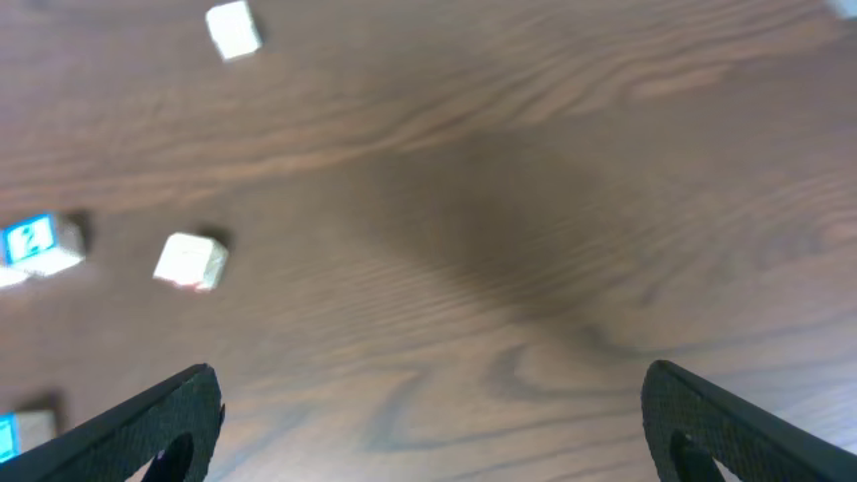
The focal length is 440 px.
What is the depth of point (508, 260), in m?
0.346
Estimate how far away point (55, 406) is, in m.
0.291
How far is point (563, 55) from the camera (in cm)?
41.9
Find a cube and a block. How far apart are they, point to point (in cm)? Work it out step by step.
Cube: pixel (43, 241), depth ≈ 29.7 cm
Block: pixel (192, 261), depth ≈ 30.0 cm
Offset across the image ≈ 10.3 cm
Depth offset = 30.0 − 29.7 = 0.3 cm
Distance = √(offset across the image² + depth offset²) = √(10.3² + 0.3²) = 10.3 cm
